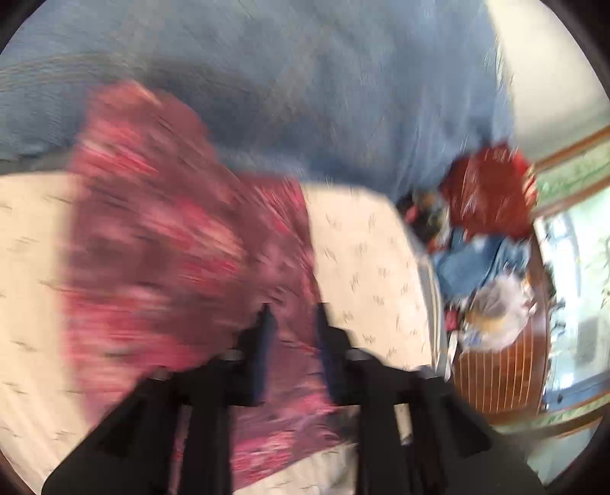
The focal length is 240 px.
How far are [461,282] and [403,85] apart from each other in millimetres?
467

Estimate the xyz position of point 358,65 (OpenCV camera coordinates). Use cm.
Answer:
(7.2, -20.7, 19.6)

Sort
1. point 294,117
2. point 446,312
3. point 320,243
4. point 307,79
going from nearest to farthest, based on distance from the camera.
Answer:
point 307,79
point 294,117
point 320,243
point 446,312

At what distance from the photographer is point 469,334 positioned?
462 mm

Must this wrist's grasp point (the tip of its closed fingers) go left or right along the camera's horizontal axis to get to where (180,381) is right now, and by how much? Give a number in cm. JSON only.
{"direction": "left", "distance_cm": 3.7}

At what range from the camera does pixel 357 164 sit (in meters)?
0.335

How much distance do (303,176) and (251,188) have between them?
0.351ft

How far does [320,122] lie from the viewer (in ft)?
0.824

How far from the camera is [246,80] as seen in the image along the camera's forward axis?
0.178 metres

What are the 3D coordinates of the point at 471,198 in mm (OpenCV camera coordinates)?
(406, -118, 418)

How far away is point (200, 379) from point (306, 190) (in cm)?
26.7

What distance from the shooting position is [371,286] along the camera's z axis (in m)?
0.311

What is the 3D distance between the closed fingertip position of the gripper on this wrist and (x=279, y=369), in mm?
94

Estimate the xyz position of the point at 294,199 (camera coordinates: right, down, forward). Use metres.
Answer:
(-0.001, -0.059, 0.273)

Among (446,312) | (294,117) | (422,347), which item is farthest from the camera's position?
(446,312)

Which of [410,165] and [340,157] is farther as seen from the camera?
[410,165]

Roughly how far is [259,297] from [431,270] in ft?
1.371

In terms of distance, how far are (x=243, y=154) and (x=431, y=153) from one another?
1.163 feet

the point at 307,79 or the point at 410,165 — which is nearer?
the point at 307,79

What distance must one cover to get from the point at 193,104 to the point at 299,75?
4.29 inches

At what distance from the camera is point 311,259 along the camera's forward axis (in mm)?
262

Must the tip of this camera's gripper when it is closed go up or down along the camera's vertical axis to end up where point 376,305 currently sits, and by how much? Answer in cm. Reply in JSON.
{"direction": "down", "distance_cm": 4.2}

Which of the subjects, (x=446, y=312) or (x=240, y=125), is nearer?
(x=240, y=125)

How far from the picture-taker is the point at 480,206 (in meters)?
0.413

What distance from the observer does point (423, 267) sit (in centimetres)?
44.8

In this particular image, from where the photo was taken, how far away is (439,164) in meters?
0.419

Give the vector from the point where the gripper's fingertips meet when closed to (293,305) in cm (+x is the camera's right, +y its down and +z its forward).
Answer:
(-0.1, 1.9, 9.3)
